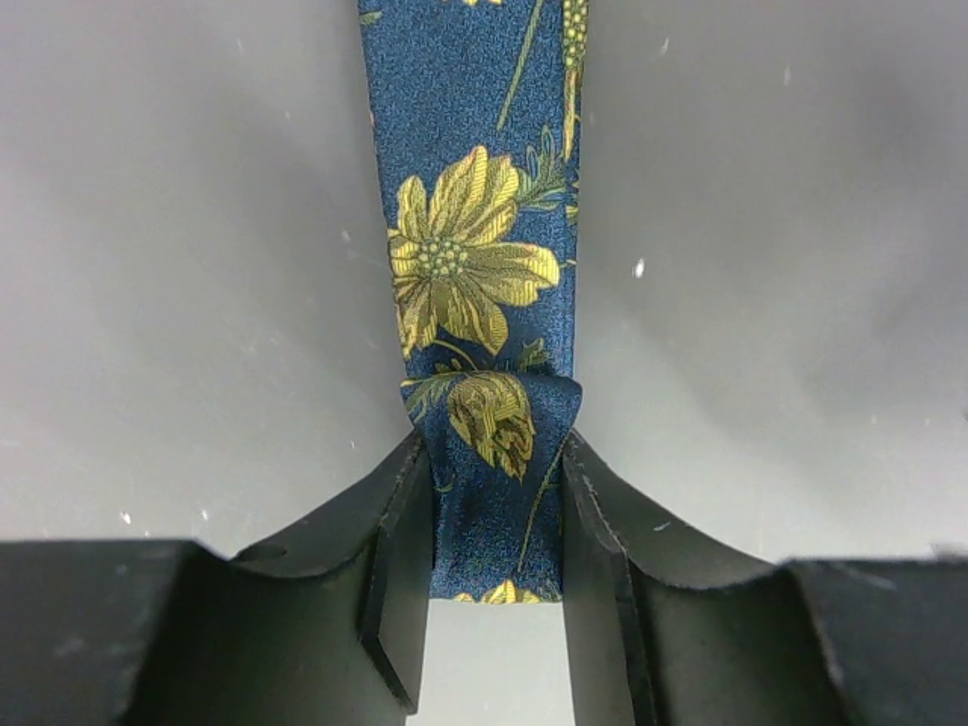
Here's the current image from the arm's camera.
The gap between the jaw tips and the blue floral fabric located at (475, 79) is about 8 cm.
